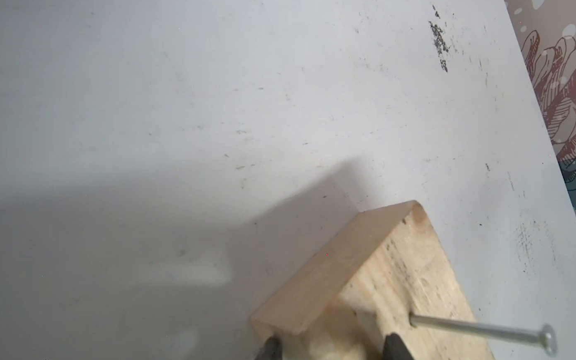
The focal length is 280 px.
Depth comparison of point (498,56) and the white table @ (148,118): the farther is point (498,56).
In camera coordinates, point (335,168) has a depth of 6 in.
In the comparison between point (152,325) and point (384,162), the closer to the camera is point (152,325).
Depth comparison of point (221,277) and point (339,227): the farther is point (339,227).
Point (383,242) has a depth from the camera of 4 in.
